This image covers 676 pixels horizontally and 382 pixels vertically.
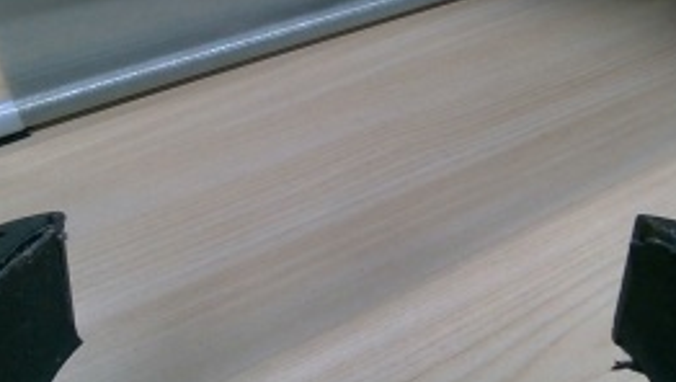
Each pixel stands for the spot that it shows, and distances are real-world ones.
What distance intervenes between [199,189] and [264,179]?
0.068 feet

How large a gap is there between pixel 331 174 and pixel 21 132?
0.345ft

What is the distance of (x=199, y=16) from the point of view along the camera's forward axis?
0.751 ft

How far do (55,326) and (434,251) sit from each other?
0.11 m

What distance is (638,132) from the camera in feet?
0.70

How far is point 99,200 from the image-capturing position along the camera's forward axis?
16.7 centimetres

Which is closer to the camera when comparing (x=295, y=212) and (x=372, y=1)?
(x=295, y=212)

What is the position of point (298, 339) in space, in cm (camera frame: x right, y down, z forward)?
(-1.1, 3.9, 14.5)

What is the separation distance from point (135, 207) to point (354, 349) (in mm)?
78

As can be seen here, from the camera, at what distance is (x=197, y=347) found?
141mm

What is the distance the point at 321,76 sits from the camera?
21.7cm

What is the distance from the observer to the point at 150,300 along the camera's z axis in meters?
0.15

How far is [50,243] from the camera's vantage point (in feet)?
0.26

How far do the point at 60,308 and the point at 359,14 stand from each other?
0.18 meters

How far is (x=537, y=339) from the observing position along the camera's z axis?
15.4cm

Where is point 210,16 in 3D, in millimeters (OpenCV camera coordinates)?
(-53, -72, 230)

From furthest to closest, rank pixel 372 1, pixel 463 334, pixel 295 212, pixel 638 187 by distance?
pixel 372 1
pixel 638 187
pixel 295 212
pixel 463 334

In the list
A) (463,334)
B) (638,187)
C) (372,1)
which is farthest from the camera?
(372,1)

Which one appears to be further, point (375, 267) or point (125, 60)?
point (125, 60)

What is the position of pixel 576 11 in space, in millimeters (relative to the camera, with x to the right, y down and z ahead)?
(108, -81, 265)

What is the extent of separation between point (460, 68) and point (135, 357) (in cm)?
16.3

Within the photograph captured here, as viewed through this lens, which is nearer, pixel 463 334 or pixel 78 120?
pixel 463 334

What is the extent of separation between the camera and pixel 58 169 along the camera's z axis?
0.17m
